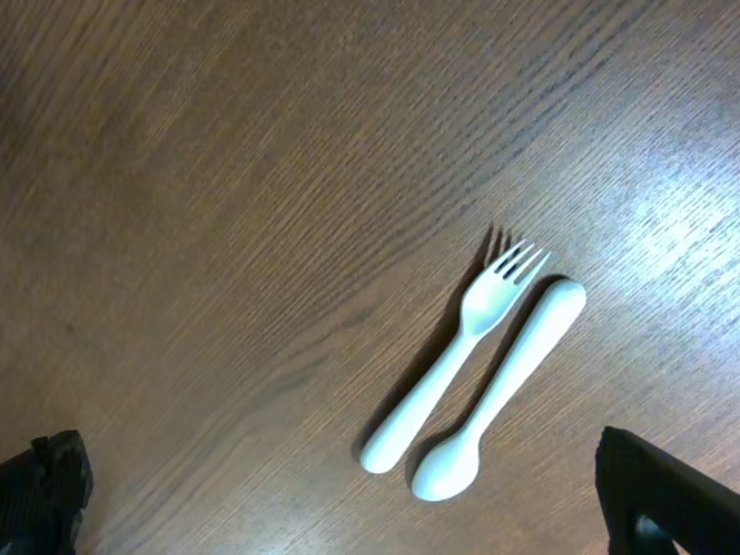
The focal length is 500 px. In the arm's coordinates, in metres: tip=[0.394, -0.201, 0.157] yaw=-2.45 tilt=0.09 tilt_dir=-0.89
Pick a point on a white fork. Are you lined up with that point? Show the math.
White fork: pixel (491, 298)
Spot straight below the gripper: (331, 237)
Gap right in the picture ~ 0.082 m
Gap up in the picture ~ -0.030 m
Picture right, in the arm's axes = (cos(yaw), sin(yaw)) = (cos(-2.45), sin(-2.45)) = (-0.770, -0.638)
Picture up, in the arm's axes = (-sin(yaw), cos(yaw)) = (0.638, -0.770)
Move = gap right * picture right + gap up * picture up = 0.082 * (-0.770, -0.638) + (-0.030) * (0.638, -0.770) = (-0.082, -0.029) m
Goal = tip + move = (0.394, -0.201) + (-0.082, -0.029) = (0.312, -0.230) m
Length of the move = sqrt((-0.082)**2 + (-0.029)**2) = 0.087 m
Lined up (within 0.02 m)? 0.087 >= 0.02, so no
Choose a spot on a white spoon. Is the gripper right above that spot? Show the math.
White spoon: pixel (449, 464)
Spot straight below the gripper: (331, 237)
Gap right in the picture ~ 0.069 m
Gap up in the picture ~ -0.135 m
Picture right, in the arm's axes = (cos(yaw), sin(yaw)) = (cos(-2.45), sin(-2.45)) = (-0.770, -0.638)
Picture up, in the arm's axes = (-sin(yaw), cos(yaw)) = (0.638, -0.770)
Move = gap right * picture right + gap up * picture up = 0.069 * (-0.770, -0.638) + (-0.135) * (0.638, -0.770) = (-0.139, 0.060) m
Goal = tip + move = (0.394, -0.201) + (-0.139, 0.060) = (0.255, -0.141) m
Length of the move = sqrt((-0.139)**2 + 0.060**2) = 0.151 m
Lined up (within 0.02 m)? 0.151 >= 0.02, so no
